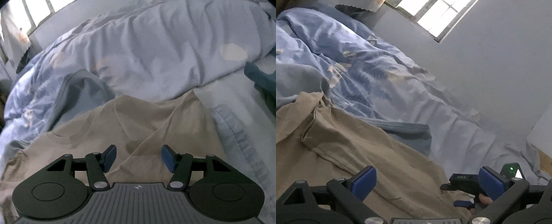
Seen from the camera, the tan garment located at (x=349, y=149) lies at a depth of 29.7 centimetres.
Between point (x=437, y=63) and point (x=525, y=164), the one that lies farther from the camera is point (x=437, y=63).
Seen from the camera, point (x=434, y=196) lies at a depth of 37.0 centimetres.
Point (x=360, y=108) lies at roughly 57.9 centimetres from the camera.
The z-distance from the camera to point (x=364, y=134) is 42.1 centimetres.
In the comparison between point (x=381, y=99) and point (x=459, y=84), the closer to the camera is point (x=381, y=99).
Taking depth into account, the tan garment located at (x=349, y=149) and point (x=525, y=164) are 105.1 centimetres apart.
